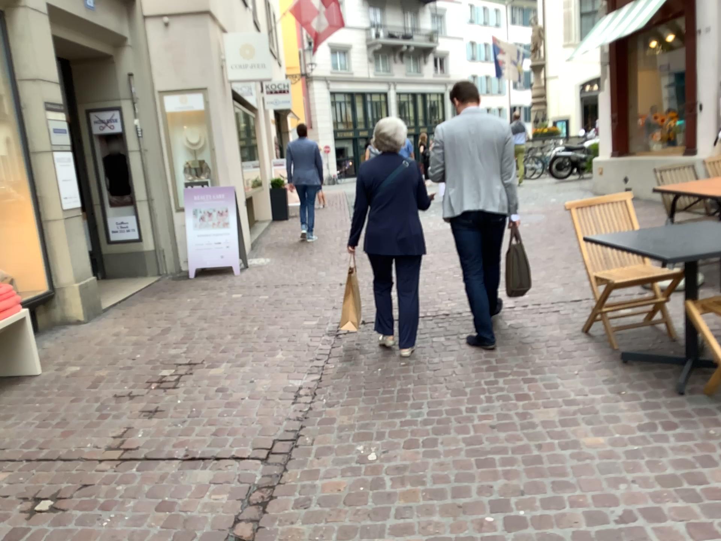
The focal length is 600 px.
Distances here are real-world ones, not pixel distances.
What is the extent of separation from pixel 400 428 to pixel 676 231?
5.68 ft

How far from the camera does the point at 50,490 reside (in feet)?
9.23

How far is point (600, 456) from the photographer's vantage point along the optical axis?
2.59 meters

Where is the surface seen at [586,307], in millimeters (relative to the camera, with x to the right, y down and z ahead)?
(1774, 279, 4566)

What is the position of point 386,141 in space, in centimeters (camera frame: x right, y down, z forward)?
(20, -82, 377)

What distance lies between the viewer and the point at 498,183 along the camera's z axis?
385 centimetres

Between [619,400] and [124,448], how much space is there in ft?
8.53

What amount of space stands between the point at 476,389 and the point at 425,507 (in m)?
1.14

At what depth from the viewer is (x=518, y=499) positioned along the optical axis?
239cm

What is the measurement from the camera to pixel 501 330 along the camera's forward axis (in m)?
4.34

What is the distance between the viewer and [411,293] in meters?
4.04

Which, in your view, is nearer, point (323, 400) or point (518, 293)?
point (323, 400)

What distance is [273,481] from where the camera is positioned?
9.04 feet

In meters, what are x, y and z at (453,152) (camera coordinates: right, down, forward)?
(0.64, -0.77, 3.86)

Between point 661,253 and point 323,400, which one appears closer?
point 661,253

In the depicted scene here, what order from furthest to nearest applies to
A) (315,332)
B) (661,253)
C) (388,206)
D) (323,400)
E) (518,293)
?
(315,332) > (518,293) > (388,206) > (323,400) > (661,253)

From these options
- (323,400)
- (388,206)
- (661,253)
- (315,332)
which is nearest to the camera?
(661,253)

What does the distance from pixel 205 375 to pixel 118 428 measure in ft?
2.65

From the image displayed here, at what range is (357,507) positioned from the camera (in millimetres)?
2482

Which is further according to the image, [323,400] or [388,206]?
[388,206]

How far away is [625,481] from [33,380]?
3766 millimetres

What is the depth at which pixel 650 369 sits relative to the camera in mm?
3398

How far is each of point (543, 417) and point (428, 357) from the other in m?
1.12
